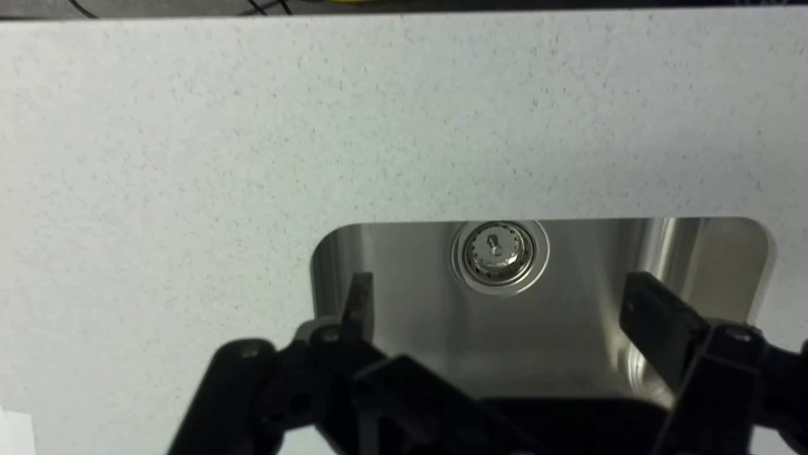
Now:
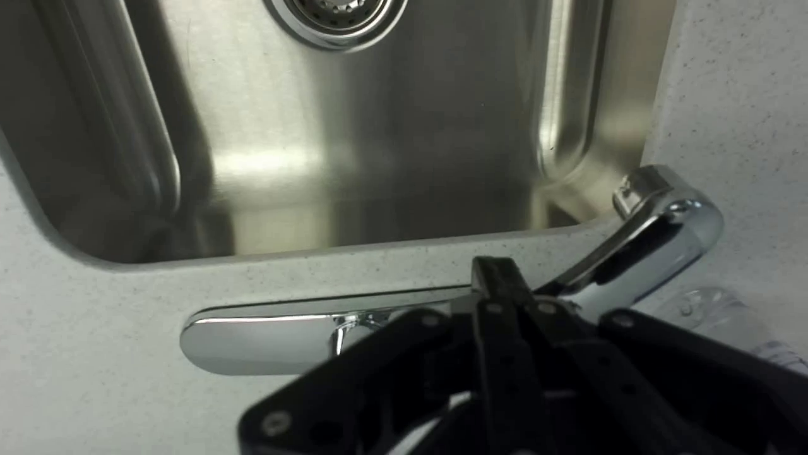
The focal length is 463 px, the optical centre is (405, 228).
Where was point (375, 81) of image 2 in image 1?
[513, 315]
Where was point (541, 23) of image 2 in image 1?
hidden
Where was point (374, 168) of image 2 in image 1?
[504, 370]
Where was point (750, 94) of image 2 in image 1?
hidden
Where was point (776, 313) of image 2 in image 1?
out of view
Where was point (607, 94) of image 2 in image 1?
hidden
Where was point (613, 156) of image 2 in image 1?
hidden
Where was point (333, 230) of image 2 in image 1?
hidden
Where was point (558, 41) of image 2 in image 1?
hidden
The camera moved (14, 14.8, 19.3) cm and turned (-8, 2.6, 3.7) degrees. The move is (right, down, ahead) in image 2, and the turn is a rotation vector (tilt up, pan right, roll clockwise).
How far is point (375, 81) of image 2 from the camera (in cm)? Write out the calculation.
Same point in image 1: (513, 315)
Lens distortion: small
Corrected for the turn = (513, 315) rotated by (8, -2.6, -3.7) degrees = (493, 243)
Shift in y = 243 - 81 = 162 px
Pixels from centre = 243 - 228 = 15 px
Depth = (focal length * move down - pixels from centre * move ahead) / shift = (463 * 14.8 - 15 * 19.3) / 162 = (6852.4 - 289.5) / 162 = 6562.9 / 162 = 40.5 cm
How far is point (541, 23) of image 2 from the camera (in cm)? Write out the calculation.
Same point in image 1: hidden, so can't triangulate
Depth ~ 37.8 cm
